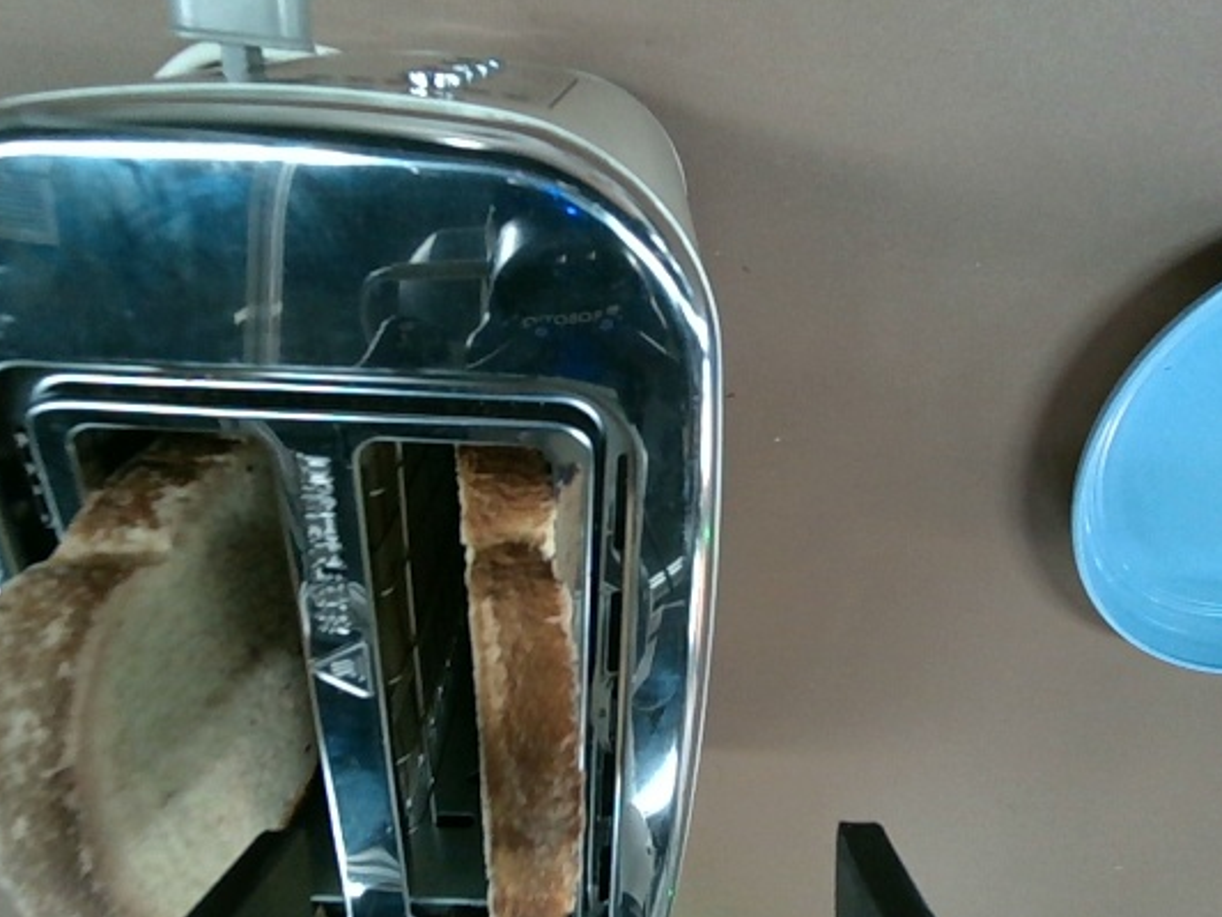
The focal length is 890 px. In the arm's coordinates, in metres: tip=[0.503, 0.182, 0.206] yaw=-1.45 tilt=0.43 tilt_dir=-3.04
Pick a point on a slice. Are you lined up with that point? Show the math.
Slice: pixel (522, 543)
Spot straight below the gripper: (580, 819)
Offset right in the image ≈ -0.009 m
Offset up in the image ≈ 0.050 m
Image right, in the arm's axes = (cos(yaw), sin(yaw)) = (cos(-1.45), sin(-1.45)) = (0.121, -0.993)
Image up, in the arm's axes = (-sin(yaw), cos(yaw)) = (0.993, 0.121)
Move = offset right × image right + offset up × image up = -0.009 × (0.121, -0.993) + 0.050 × (0.993, 0.121) = (0.049, 0.015) m
Goal = tip + move = (0.503, 0.182) + (0.049, 0.015) = (0.552, 0.197) m
Distance to move = √(0.049² + 0.015²) = 0.051 m
Lined up (within 0.02 m)? 0.051 ≥ 0.02, so no
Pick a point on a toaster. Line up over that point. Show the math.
Toaster: pixel (368, 265)
Spot straight below the gripper: (580, 819)
Offset right in the image ≈ -0.031 m
Offset up in the image ≈ 0.098 m
Image right, in the arm's axes = (cos(yaw), sin(yaw)) = (cos(-1.45), sin(-1.45)) = (0.121, -0.993)
Image up, in the arm's axes = (-sin(yaw), cos(yaw)) = (0.993, 0.121)
Move = offset right × image right + offset up × image up = -0.031 × (0.121, -0.993) + 0.098 × (0.993, 0.121) = (0.094, 0.043) m
Goal = tip + move = (0.503, 0.182) + (0.094, 0.043) = (0.597, 0.225) m
Distance to move = √(0.094² + 0.043²) = 0.103 m
Lined up before moving (within 0.02 m)? 0.103 ≥ 0.02, so no
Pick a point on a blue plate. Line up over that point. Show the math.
Blue plate: pixel (1216, 525)
Spot straight below the gripper: (580, 819)
Offset right in the image ≈ 0.254 m
Offset up in the image ≈ -0.061 m (measured parallel to the ground, though from here the point appears above the landing spot)
Image right, in the arm's axes = (cos(yaw), sin(yaw)) = (cos(-1.45), sin(-1.45)) = (0.121, -0.993)
Image up, in the arm's axes = (-sin(yaw), cos(yaw)) = (0.993, 0.121)
Move = offset right × image right + offset up × image up = 0.254 × (0.121, -0.993) + (-0.061) × (0.993, 0.121) = (-0.030, -0.260) m
Goal = tip + move = (0.503, 0.182) + (-0.030, -0.260) = (0.473, -0.078) m
Distance to move = √((-0.030)² + (-0.260)²) = 0.262 m
Lined up before moving (within 0.02 m)? 0.262 ≥ 0.02, so no
